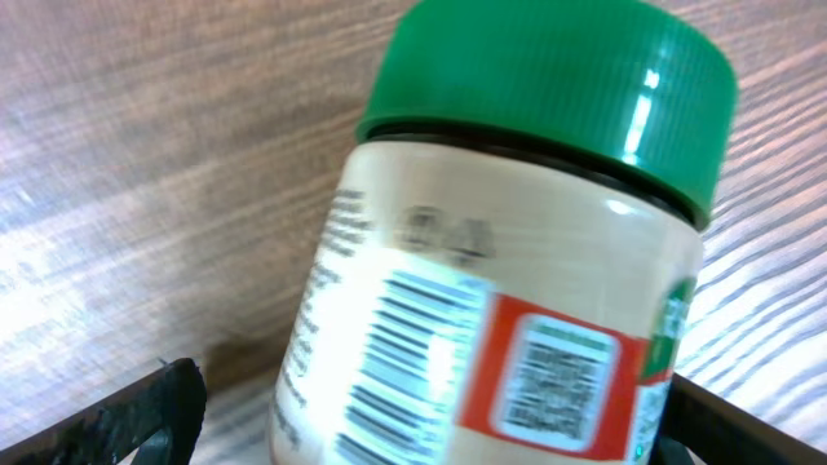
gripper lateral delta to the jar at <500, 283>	13 mm to the right
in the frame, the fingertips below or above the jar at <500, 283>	below
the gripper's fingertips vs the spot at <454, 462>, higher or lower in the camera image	higher
